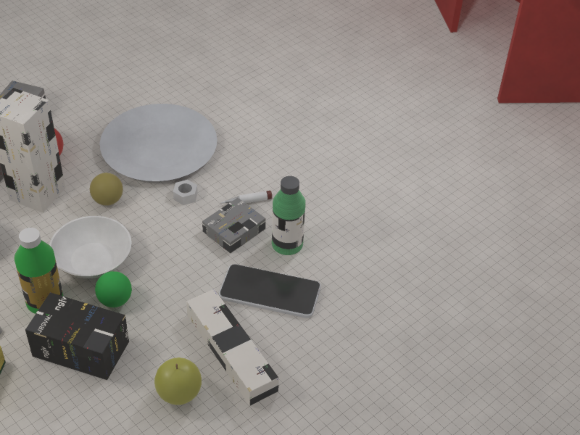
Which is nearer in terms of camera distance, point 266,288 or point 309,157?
point 266,288

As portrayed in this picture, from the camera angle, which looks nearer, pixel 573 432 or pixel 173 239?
pixel 573 432

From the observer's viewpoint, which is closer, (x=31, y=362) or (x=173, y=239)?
(x=31, y=362)

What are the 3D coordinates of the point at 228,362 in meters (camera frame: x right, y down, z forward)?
(-0.091, 0.212, 1.416)

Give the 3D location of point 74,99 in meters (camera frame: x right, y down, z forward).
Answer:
(-0.419, -0.229, 1.873)

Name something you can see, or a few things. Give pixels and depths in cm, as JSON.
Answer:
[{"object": "marker", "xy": [252, 197], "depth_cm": 168.2}, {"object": "bowl", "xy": [90, 246], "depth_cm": 160.3}]

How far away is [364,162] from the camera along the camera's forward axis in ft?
5.82

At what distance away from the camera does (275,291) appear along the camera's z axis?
154.3 centimetres

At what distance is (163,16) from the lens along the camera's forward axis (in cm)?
207.6

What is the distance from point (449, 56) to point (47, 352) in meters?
1.05

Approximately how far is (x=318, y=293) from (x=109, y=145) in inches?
19.92

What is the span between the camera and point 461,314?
1.53m

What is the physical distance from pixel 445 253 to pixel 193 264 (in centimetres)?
42.2

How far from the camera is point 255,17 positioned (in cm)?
208.5

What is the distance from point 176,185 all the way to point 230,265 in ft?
0.65

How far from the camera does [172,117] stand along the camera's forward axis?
1831mm

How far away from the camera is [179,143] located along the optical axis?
1.79 metres

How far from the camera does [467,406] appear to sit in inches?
55.71
